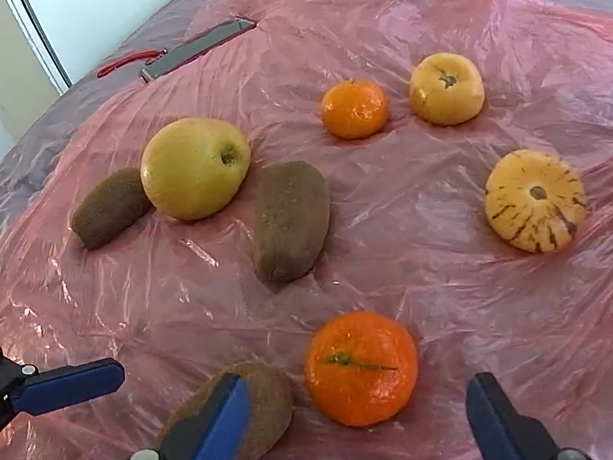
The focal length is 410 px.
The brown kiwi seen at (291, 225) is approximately 38 millimetres in width.
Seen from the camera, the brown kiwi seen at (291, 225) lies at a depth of 197 millimetres.
